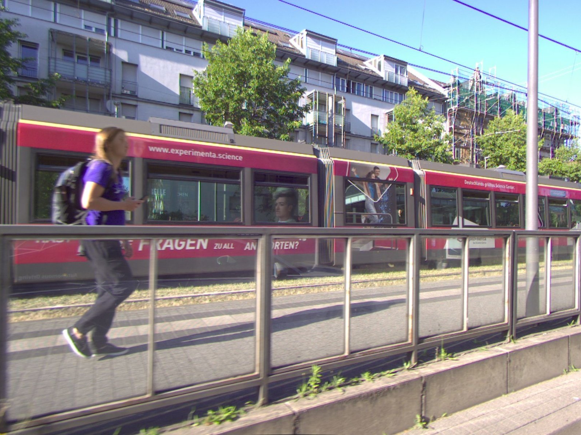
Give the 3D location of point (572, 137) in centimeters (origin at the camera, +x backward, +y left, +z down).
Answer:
(-4578, -3645, -998)

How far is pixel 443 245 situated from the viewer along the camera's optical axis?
11.3m

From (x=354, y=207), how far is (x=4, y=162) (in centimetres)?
747

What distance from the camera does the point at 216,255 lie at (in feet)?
25.5

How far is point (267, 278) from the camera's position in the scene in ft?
27.2

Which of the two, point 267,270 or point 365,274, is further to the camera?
point 267,270

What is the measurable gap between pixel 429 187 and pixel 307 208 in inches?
166

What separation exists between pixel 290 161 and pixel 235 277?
2968 mm

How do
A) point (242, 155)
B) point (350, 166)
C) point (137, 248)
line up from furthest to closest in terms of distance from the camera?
point (350, 166) > point (242, 155) > point (137, 248)

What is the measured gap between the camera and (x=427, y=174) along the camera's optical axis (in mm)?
11154

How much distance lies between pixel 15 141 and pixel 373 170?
7949 millimetres

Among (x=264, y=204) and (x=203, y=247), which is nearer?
(x=203, y=247)

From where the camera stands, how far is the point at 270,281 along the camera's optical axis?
25.5ft

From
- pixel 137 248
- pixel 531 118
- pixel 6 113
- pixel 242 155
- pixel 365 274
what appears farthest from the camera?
pixel 365 274

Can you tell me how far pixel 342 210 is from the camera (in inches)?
373

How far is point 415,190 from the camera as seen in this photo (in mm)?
10768

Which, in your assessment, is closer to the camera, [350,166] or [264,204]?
[264,204]

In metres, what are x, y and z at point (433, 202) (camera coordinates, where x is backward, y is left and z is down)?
(-11.13, -4.49, -0.44)

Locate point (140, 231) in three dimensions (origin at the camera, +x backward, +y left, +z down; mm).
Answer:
(-1688, 702, 63)

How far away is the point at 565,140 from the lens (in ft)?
151

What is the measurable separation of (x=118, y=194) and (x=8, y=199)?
4932 millimetres

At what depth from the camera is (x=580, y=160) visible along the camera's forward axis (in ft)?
144

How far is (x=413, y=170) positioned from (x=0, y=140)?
977cm
